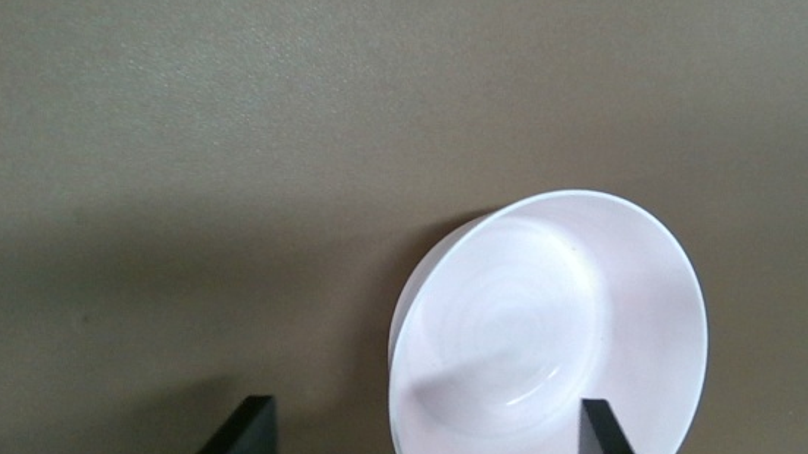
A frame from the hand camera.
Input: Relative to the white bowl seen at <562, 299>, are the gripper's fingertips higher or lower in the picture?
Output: The gripper's fingertips are lower in the picture.
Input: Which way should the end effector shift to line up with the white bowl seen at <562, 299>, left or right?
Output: My answer: right.
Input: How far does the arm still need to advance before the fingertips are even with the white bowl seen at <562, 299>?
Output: About 61 mm, forward only.
